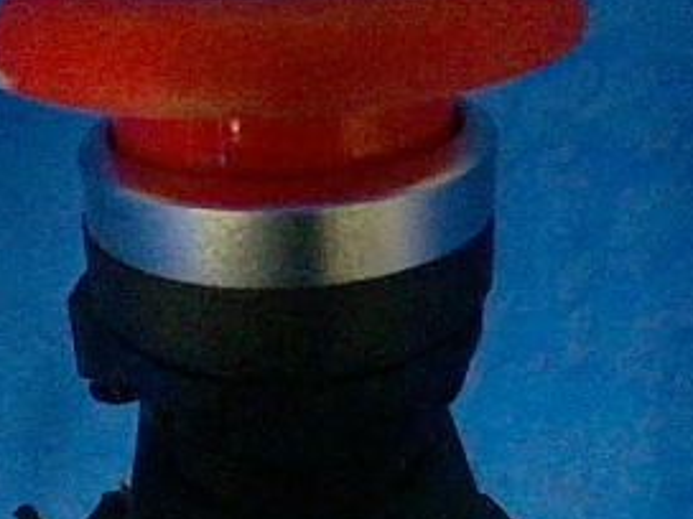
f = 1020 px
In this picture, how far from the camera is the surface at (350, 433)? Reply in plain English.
Roughly 7.6 cm.
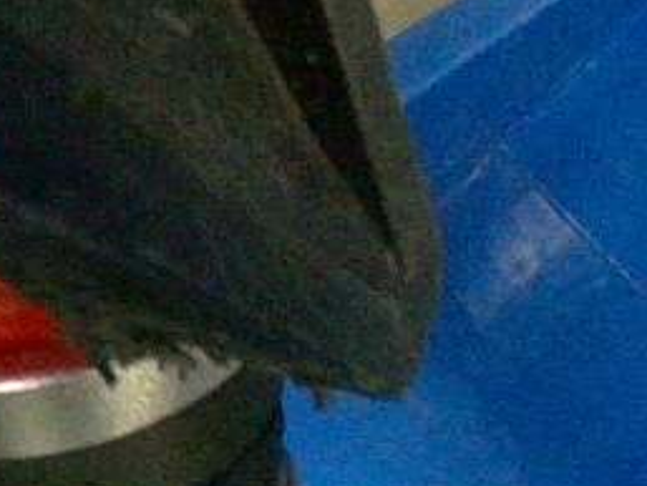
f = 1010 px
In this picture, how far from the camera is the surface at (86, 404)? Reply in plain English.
Roughly 6.2 cm.
